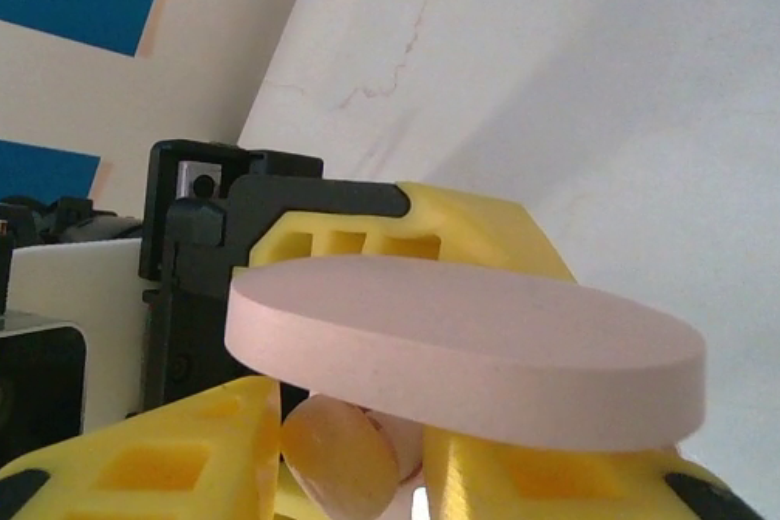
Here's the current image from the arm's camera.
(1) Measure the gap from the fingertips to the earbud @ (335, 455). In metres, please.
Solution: 0.008 m in a straight line.
